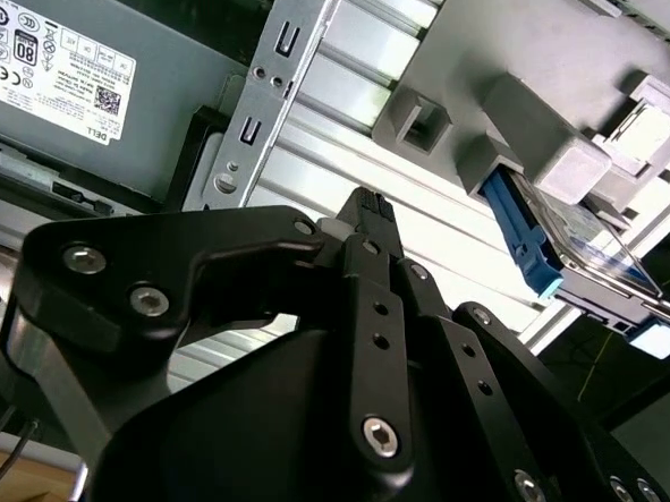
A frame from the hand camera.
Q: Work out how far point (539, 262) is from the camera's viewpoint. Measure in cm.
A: 23.2 cm
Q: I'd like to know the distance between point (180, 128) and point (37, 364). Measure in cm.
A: 14.0 cm
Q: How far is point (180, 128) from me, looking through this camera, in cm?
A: 19.4 cm
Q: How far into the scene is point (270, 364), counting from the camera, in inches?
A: 3.1 in
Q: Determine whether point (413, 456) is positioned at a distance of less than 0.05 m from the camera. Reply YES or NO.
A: NO
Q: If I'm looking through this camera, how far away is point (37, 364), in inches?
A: 2.9 in
